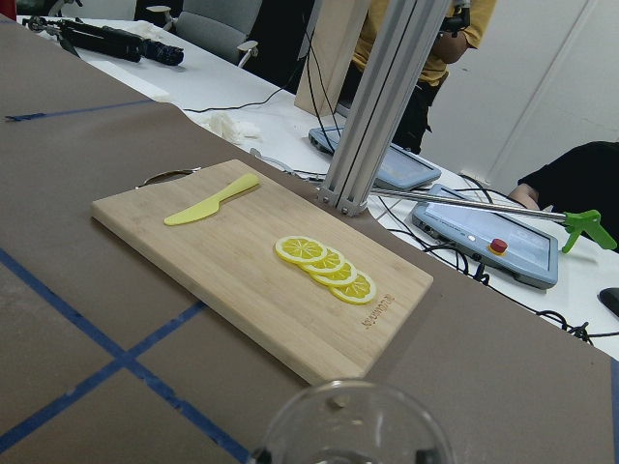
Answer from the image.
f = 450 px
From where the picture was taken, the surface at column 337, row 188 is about 634 mm away.
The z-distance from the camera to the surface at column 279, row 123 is 1176 mm.
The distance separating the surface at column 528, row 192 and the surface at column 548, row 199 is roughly 62 mm.
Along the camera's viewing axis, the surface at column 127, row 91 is 794 mm out.
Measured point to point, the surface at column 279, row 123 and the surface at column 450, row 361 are 856 mm apart.
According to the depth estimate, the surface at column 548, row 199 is 1383 mm from the camera.
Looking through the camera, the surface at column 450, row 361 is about 464 mm away.
